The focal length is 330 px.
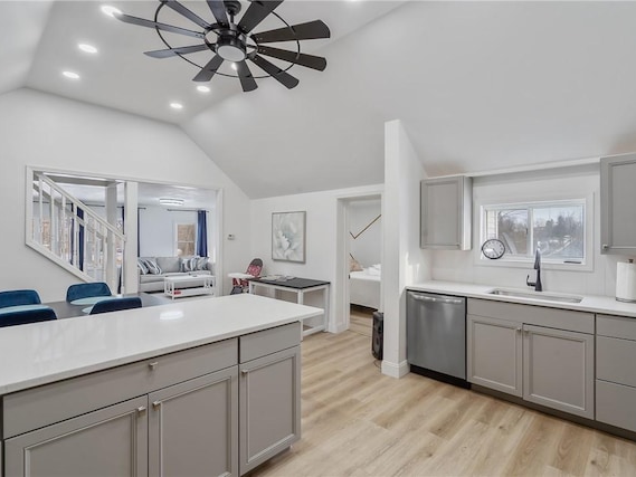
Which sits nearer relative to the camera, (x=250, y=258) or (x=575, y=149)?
(x=575, y=149)

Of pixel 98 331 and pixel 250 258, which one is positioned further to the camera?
pixel 250 258

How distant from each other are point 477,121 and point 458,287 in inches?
64.1

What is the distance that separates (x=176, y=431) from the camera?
156 cm

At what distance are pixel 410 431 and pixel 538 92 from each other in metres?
2.83

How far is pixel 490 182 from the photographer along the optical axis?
3.47m

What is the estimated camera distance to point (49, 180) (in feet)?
14.3

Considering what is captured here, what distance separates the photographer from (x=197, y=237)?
1087 cm

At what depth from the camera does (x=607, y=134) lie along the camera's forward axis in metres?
2.57

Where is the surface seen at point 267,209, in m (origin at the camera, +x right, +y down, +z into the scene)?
(-0.91, -0.53, 6.01)

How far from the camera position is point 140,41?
301 centimetres

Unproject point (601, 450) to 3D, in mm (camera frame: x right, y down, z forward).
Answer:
(1927, 1438, 2134)

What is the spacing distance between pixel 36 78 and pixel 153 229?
6641mm

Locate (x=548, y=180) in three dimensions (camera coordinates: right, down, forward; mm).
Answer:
(2258, -570, 3102)

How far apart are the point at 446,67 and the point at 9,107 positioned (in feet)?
16.2

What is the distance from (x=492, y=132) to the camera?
9.85ft

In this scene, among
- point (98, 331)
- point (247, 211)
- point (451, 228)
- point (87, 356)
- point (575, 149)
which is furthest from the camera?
point (247, 211)

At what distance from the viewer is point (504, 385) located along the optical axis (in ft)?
9.05

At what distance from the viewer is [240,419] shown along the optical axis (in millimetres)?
1787

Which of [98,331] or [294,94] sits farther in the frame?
[294,94]

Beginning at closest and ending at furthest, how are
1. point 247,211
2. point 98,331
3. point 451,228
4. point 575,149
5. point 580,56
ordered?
point 98,331 < point 580,56 < point 575,149 < point 451,228 < point 247,211

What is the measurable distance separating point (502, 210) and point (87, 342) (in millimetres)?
3691

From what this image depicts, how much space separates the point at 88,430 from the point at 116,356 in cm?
30
